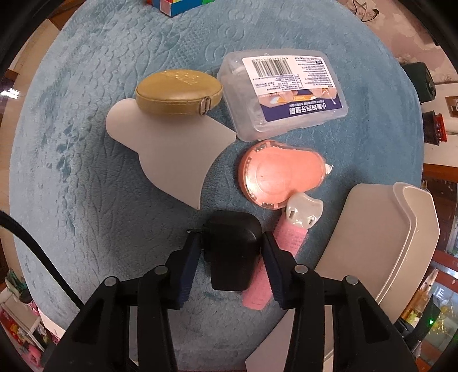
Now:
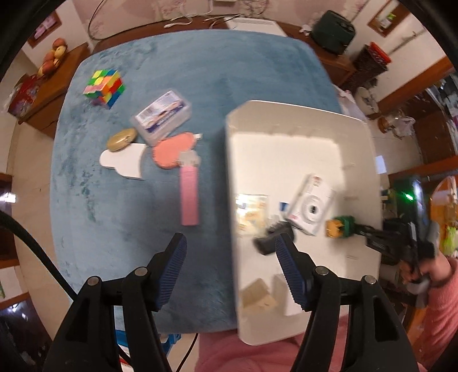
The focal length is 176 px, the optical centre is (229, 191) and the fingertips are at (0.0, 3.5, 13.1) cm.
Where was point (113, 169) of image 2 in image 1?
[132, 153]
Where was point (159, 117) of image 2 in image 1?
[294, 96]
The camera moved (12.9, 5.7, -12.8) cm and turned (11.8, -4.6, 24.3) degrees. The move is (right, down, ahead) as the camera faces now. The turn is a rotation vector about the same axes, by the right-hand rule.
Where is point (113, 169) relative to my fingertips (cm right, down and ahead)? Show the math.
Same point in image 1: (132, 153)
Lens distortion: significant, but it mostly cancels in the depth
Without the rotation = (132, 153) rotated by (-11.8, 4.6, -24.3) degrees = (150, 228)
Shift in y = 228 - 169 = 59 px
Pixels from centre = 228 - 191 = 37 px
Depth = (focal length · move down - pixels from centre · move ahead) / shift = (176 · 5.7 - 37 · (-12.8)) / 59 = (1003.2 - (-473.6)) / 59 = 1476.8 / 59 = 25.0 cm
Right of the camera ≈ -19.6 cm
Down from the camera ≈ -3.7 cm
Offset = (right, down, depth) - fingertips = (-19.6, -3.7, 25.0) - (0.0, 3.5, 13.1) = (-19.6, -7.2, 11.9) cm
Between the fingers? no
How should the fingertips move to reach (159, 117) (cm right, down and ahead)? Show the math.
Same point in image 1: (294, 96)
Lens distortion: too large to triangulate
Depth ≈ 22.8 cm
Right of the camera ≈ -10.4 cm
Down from the camera ≈ -11.0 cm
Offset = (right, down, depth) - fingertips = (-10.4, -11.0, 22.8) - (0.0, 3.5, 13.1) = (-10.4, -14.5, 9.7) cm
Between the fingers? no
